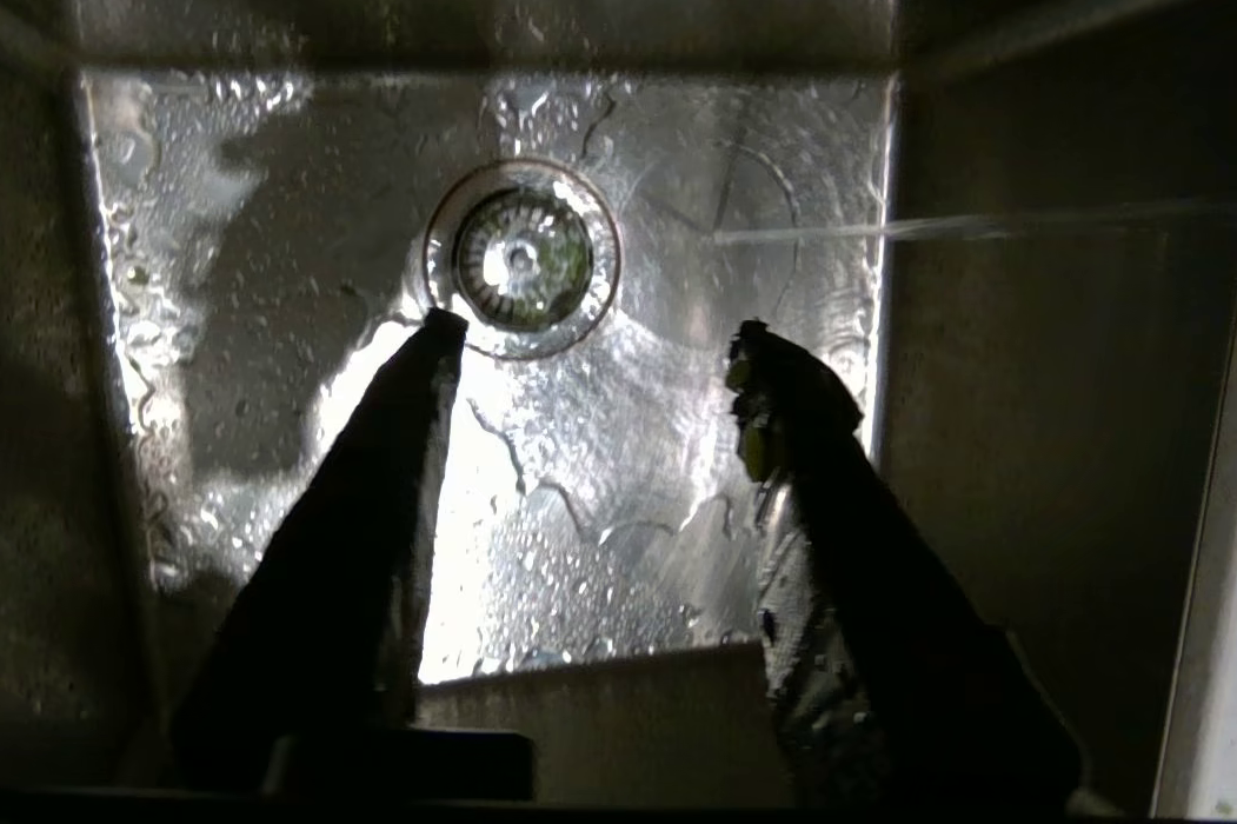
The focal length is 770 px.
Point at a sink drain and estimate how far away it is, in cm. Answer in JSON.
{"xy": [520, 245], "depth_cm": 46.1}
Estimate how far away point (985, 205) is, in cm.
40.5
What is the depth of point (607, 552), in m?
0.516
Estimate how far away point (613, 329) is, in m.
0.485
